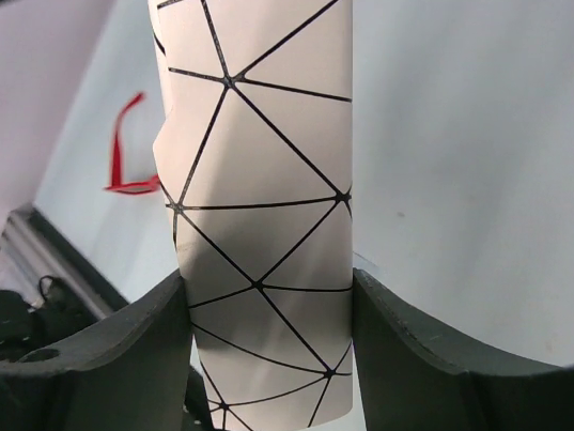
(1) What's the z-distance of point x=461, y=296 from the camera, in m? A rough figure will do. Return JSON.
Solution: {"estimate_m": 0.33}
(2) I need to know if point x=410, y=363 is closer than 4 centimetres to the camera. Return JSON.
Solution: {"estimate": false}
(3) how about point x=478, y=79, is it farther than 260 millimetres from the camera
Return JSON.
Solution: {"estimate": true}
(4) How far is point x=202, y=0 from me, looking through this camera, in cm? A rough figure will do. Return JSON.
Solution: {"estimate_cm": 10}
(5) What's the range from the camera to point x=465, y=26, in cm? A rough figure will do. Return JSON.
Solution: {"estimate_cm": 36}
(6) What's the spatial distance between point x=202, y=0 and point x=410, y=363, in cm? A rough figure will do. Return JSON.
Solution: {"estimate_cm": 9}
